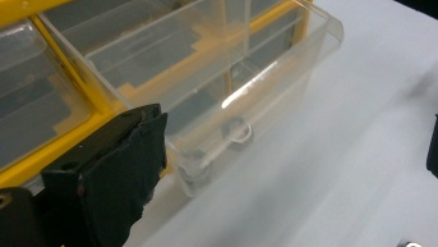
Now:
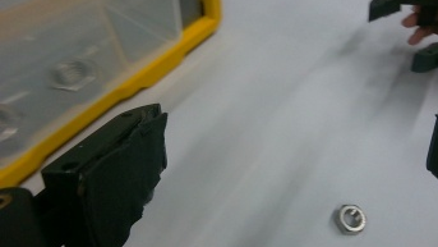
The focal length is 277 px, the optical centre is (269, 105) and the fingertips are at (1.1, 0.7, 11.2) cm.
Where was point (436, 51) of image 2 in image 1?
out of view
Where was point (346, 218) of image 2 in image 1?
out of view
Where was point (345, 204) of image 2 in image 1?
[409, 241]
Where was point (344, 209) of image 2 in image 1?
[408, 245]
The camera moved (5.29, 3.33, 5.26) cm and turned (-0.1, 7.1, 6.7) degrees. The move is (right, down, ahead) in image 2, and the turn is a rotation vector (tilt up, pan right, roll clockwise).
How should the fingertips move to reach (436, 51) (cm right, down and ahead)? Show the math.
Same point in image 1: out of view, so can't triangulate
Depth ~ 22.9 cm
Right of the camera = (x - centre x) * depth / focal length = (436 - 269) * 22.9 / 277 = 13.8 cm
Down from the camera = (y - centre y) * depth / focal length = (51 - 105) * 22.9 / 277 = -4.5 cm
From the fingertips = (right, down, depth) - fingertips = (13.8, -4.5, 22.9) - (1.1, 0.7, 11.2) = (12.7, -5.2, 11.7) cm
Between the fingers? no
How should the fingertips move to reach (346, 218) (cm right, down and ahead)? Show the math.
Same point in image 1: out of view, so can't triangulate
Depth ~ 22.4 cm
Right of the camera = (x - centre x) * depth / focal length = (346 - 269) * 22.4 / 277 = 6.2 cm
Down from the camera = (y - centre y) * depth / focal length = (218 - 105) * 22.4 / 277 = 9.1 cm
From the fingertips = (right, down, depth) - fingertips = (6.2, 9.1, 22.4) - (1.1, 0.7, 11.2) = (5.1, 8.4, 11.2) cm
Between the fingers? no
